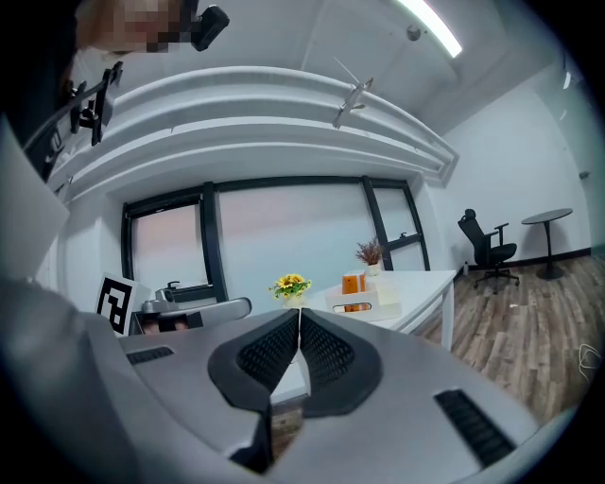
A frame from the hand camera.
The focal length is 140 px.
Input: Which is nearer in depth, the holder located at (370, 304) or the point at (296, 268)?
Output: the holder located at (370, 304)
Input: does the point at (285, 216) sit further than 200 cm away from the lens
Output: no
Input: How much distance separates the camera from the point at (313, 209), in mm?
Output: ~1420 mm
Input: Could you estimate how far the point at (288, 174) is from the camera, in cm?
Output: ~133.9 cm
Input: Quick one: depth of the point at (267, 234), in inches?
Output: ~49.0 in
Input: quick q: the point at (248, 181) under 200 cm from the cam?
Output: yes
